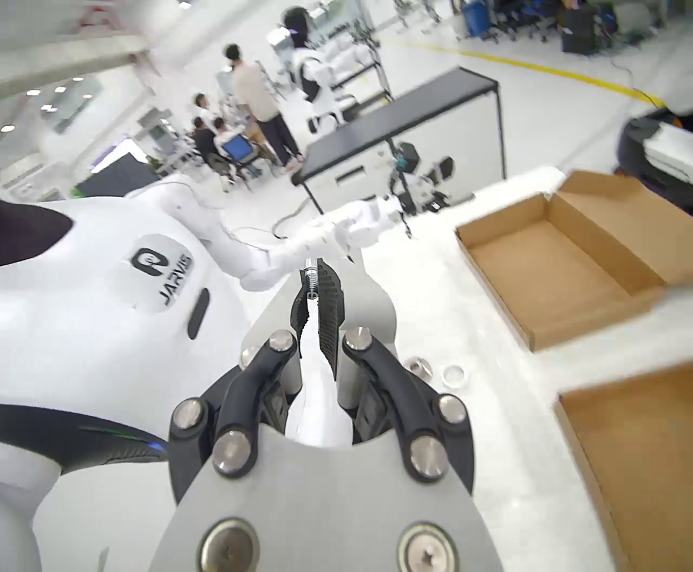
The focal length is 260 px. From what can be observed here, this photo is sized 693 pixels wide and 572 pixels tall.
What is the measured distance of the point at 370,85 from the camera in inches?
133.51

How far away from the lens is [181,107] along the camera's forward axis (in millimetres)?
5400

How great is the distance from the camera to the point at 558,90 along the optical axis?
2106 mm

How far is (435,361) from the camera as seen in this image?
1.691 ft

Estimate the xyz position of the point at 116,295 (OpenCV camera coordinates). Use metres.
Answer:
(-0.191, 0.015, 0.226)

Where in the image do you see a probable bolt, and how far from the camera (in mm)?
[308,274], 127 mm

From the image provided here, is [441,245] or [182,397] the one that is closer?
[182,397]

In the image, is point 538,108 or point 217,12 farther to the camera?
point 217,12

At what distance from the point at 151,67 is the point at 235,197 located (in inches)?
158.73

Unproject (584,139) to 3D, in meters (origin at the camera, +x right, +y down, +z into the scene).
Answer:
(1.747, -0.962, 1.630)

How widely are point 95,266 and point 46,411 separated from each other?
0.391 feet

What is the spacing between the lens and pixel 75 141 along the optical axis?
4461 mm

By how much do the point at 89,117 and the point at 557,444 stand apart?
7.251 metres

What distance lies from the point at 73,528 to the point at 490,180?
3297 mm

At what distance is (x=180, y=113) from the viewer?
5.425 metres

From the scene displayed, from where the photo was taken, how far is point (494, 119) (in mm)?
838

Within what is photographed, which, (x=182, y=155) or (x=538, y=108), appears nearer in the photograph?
(x=538, y=108)

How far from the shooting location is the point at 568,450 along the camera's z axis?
34.2cm
